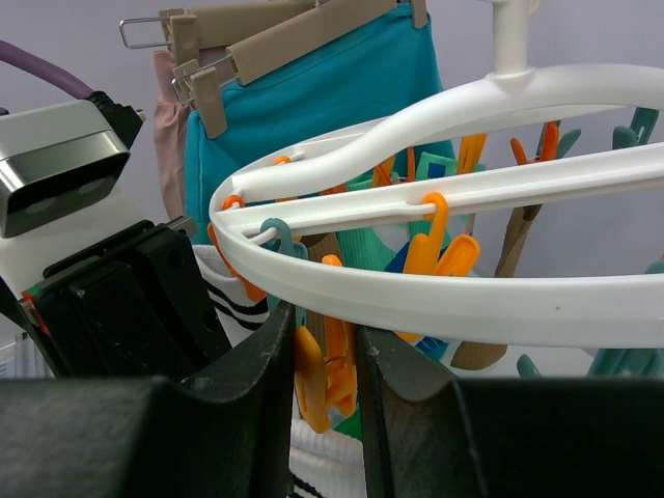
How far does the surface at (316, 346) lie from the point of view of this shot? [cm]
12.8 centimeters
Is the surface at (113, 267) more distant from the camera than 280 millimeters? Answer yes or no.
no
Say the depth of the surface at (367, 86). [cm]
38.9 centimeters
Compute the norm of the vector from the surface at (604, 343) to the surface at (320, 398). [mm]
86 millimeters
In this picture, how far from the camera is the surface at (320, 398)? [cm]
13.7 centimeters
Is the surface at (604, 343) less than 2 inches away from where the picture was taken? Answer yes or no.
no
